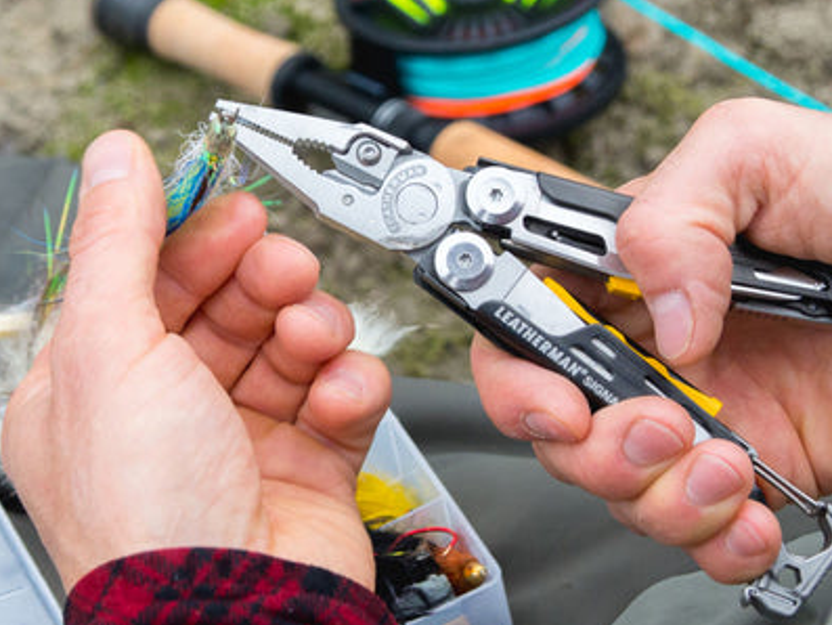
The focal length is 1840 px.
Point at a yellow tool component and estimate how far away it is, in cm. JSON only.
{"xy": [646, 357], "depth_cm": 49.6}
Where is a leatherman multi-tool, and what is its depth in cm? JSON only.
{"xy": [537, 309], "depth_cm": 49.6}
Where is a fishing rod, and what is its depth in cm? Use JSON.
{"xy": [286, 70], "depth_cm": 74.8}
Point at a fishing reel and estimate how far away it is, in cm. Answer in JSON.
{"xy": [489, 22], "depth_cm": 73.8}
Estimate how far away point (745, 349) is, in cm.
54.1
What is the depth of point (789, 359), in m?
0.54
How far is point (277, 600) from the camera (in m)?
0.43
